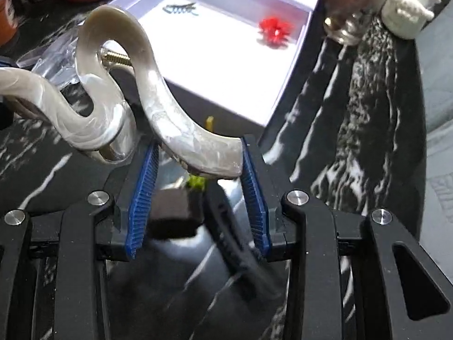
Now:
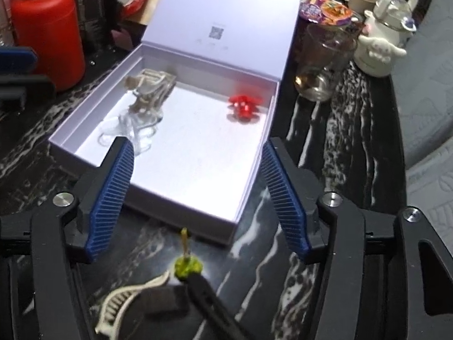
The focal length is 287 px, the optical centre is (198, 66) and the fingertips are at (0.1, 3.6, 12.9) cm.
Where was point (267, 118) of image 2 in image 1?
[295, 47]
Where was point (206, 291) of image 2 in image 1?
[223, 204]
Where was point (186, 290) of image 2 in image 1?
[200, 201]
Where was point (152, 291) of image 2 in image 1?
[164, 195]
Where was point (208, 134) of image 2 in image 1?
[236, 51]
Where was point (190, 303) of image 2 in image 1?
[203, 219]
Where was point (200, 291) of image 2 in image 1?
[216, 204]
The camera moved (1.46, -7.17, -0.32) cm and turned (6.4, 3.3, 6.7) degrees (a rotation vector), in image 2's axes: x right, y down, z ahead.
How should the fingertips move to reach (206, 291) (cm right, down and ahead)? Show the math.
Match in image 1: (223, 204)
Lens distortion: too large to triangulate
Estimated depth ~ 19.6 cm
Right of the camera ~ 0.7 cm
Down from the camera ~ 19.8 cm
Offset = (right, down, depth) - fingertips = (0.7, 19.8, 19.6) - (0.1, 3.6, 12.9) = (0.6, 16.2, 6.7) cm
Would the fingertips close on that exact spot? no
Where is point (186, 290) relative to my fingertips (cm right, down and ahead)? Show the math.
Match in image 1: (200, 201)
Lens distortion: too large to triangulate
Estimated depth ~ 19.6 cm
Right of the camera ~ -1.0 cm
Down from the camera ~ 19.6 cm
Offset = (right, down, depth) - fingertips = (-1.0, 19.6, 19.6) - (0.1, 3.6, 12.9) = (-1.1, 16.0, 6.7) cm
Would the fingertips close on that exact spot? no
